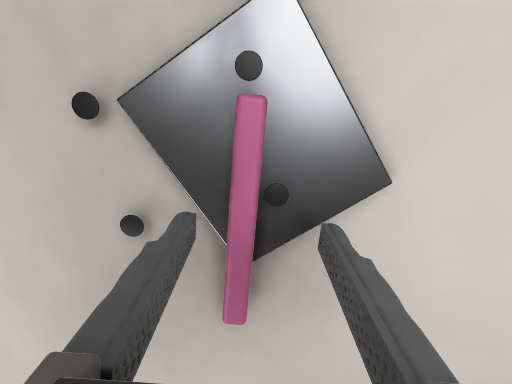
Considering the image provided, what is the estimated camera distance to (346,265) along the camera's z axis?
0.12 metres

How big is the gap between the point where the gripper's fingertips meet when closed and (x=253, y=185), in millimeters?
28

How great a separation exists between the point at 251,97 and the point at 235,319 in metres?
0.15

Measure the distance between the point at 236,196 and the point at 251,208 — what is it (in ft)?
0.04

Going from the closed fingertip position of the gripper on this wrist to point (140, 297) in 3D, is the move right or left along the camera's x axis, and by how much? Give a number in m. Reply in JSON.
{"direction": "left", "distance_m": 0.038}

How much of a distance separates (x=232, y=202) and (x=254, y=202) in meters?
0.01

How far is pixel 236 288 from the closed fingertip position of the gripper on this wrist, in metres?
0.06

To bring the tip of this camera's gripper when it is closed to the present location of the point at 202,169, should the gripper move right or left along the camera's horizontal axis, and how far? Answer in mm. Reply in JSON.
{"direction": "left", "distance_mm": 36}

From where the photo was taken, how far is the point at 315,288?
8.81 inches

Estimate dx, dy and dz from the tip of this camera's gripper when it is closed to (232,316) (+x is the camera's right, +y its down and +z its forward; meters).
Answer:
(-0.018, 0.066, 0.039)

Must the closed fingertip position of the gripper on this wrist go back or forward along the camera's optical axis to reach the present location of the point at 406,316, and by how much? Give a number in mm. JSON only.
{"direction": "back", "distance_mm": 72}

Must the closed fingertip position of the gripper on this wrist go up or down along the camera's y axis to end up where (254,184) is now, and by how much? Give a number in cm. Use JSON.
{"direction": "up", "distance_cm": 2.7}

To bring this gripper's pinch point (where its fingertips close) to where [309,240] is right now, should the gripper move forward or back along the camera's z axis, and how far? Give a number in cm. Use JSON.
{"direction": "forward", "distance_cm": 4.5}

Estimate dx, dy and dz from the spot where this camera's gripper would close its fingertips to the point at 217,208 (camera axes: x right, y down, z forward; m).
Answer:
(-0.027, -0.011, 0.028)

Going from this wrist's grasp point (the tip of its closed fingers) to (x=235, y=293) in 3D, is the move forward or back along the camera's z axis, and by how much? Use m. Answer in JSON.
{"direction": "forward", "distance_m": 0.033}

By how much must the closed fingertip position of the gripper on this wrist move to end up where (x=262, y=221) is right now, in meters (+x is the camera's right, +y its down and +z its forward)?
(0.003, -0.002, 0.031)

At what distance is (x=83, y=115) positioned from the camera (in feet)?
0.57

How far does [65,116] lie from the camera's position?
0.18 metres

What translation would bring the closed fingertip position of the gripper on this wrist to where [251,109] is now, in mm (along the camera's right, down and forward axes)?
(-4, -69, -5)

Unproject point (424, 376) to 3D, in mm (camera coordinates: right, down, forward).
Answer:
(42, 46, 72)
